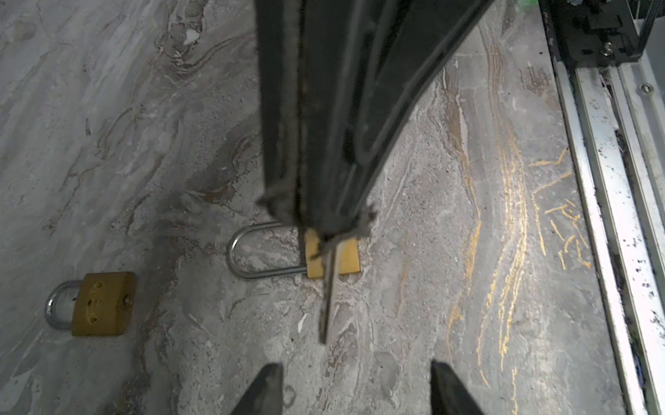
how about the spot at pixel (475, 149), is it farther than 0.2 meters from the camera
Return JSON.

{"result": true}

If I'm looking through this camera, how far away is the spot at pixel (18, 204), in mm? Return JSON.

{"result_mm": 380}

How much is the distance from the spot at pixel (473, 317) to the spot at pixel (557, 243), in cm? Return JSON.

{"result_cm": 9.4}

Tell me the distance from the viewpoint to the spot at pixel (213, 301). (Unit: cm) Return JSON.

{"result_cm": 31.9}

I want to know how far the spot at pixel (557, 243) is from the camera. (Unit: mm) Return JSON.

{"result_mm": 286}

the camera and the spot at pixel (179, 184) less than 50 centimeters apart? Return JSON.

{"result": true}

